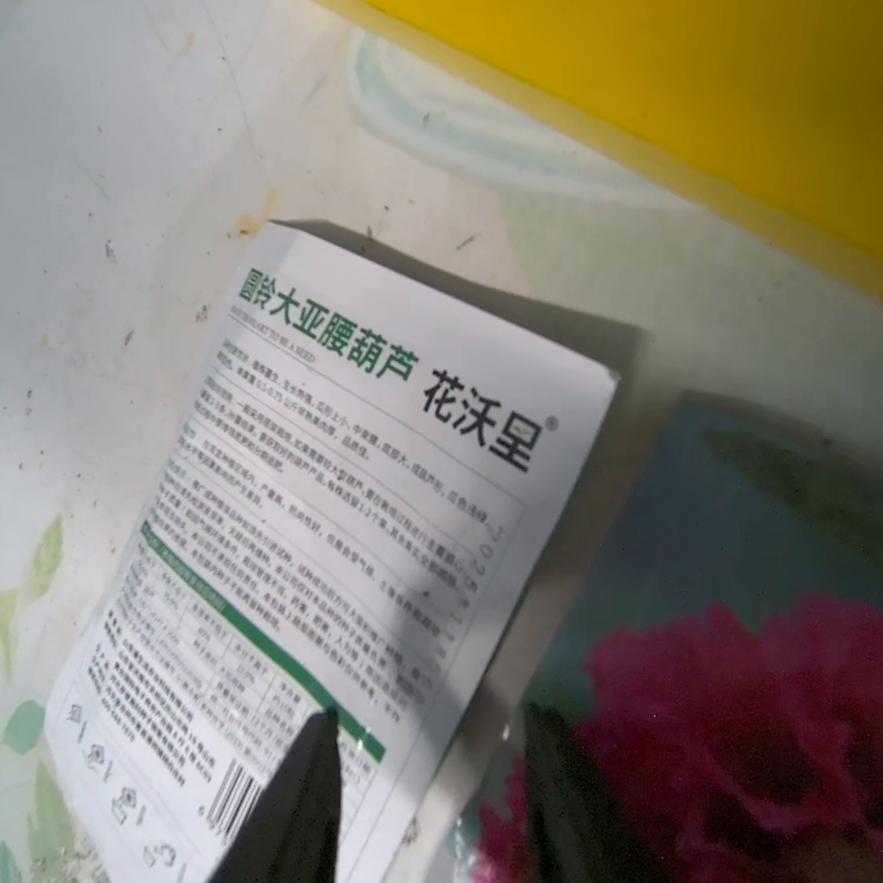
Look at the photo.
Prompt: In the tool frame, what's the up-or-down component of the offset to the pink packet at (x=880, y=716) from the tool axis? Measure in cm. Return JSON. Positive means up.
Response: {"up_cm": 1.7}

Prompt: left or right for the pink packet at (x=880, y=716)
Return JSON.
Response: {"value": "right"}

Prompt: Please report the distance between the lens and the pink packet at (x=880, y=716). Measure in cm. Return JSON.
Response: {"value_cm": 7.9}

